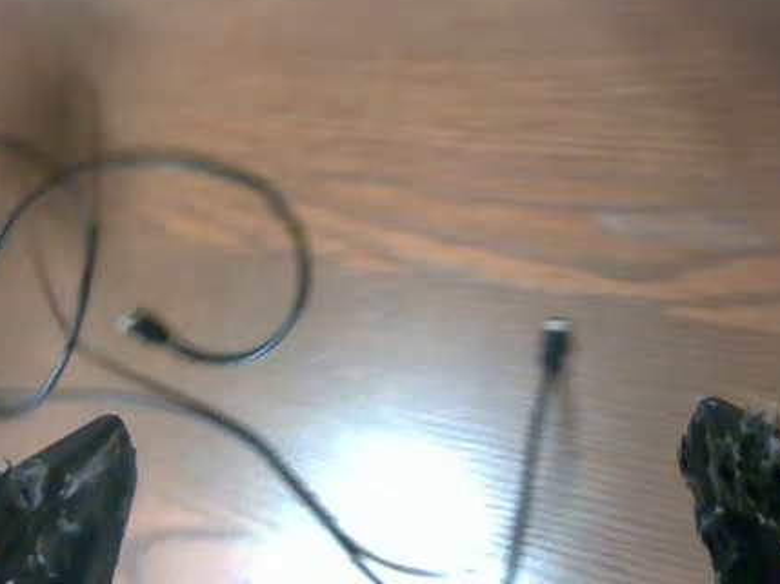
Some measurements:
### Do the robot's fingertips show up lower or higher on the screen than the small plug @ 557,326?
The robot's fingertips are lower in the image.

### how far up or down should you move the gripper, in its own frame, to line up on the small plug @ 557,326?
Go 99mm down.

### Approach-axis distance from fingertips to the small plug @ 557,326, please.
206mm ahead.

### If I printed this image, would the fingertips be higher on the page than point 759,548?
Yes.

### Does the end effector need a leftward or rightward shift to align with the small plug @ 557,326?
From what I can see, right.

